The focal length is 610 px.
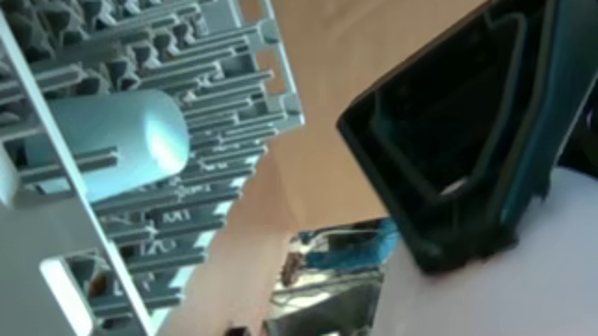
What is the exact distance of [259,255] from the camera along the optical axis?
2.731 feet

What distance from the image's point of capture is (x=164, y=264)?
48.5cm

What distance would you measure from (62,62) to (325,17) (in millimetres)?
488

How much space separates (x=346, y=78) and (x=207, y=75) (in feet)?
1.114

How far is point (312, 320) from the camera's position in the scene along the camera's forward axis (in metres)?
2.153

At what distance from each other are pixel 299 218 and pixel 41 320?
70.2 centimetres

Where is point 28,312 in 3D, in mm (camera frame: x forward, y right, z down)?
(358, -156, 85)

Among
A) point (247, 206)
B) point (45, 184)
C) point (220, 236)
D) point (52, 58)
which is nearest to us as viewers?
point (45, 184)

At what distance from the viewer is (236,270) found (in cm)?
75.1

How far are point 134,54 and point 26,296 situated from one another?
0.959ft

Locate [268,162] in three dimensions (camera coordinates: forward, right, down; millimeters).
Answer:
(962, -46, -7)

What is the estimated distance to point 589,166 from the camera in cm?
14.7

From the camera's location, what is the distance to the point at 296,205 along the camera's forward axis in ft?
3.384

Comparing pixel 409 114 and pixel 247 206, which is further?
pixel 247 206

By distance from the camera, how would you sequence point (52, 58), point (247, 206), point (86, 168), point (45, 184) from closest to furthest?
1. point (45, 184)
2. point (86, 168)
3. point (52, 58)
4. point (247, 206)

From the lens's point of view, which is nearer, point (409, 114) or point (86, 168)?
point (409, 114)

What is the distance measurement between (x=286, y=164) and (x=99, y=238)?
0.675 meters

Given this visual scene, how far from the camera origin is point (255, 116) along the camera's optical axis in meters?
0.716

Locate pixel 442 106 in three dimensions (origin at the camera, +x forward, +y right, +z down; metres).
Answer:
(0.136, 0.033, -0.014)

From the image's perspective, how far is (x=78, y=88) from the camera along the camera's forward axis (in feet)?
1.624

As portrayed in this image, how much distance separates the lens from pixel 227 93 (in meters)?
0.637

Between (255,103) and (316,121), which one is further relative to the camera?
(316,121)

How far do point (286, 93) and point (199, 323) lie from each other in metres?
0.313
